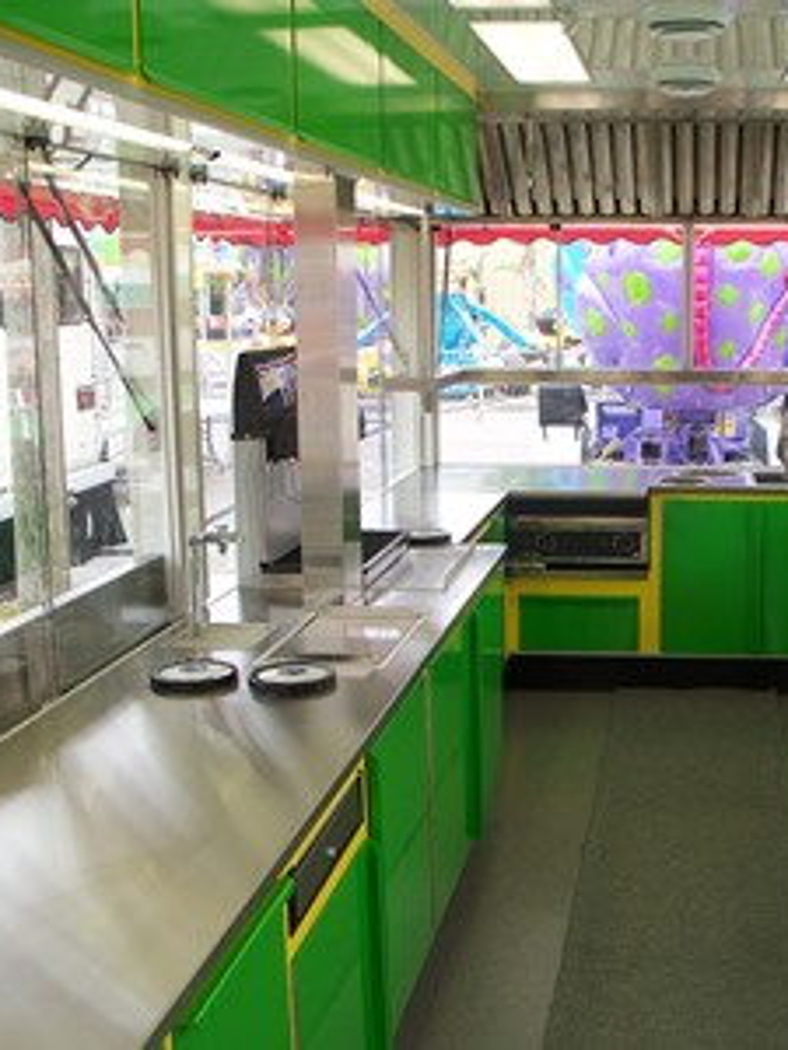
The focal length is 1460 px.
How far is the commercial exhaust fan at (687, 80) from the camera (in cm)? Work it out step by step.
Edge pixels: (653, 79), (721, 79)
Actual size: about 24.3 cm
Size in pixels = 721 - 653 = 68 px
Depth = focal length * actual size / size in pixels = 1460 * 24.3 / 68 = 521.7 cm
